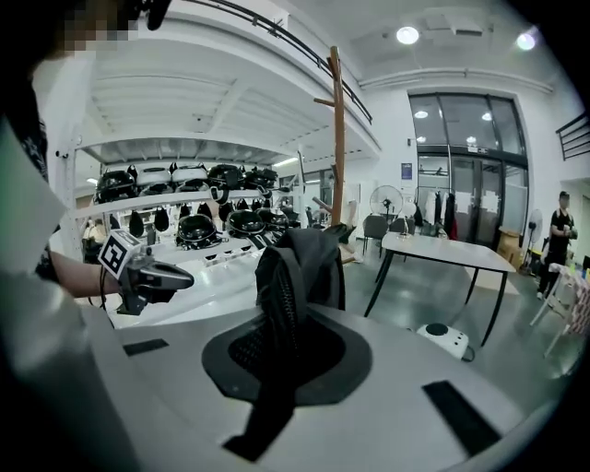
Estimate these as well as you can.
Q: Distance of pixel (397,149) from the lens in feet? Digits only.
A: 9.8
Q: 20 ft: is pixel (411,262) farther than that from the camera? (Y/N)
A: N.
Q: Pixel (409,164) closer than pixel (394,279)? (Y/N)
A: N.
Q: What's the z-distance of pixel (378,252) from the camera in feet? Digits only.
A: 8.9
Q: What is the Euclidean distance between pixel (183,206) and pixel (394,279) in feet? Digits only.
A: 9.0
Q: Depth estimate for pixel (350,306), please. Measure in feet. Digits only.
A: 4.4
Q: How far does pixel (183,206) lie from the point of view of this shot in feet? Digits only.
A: 3.8
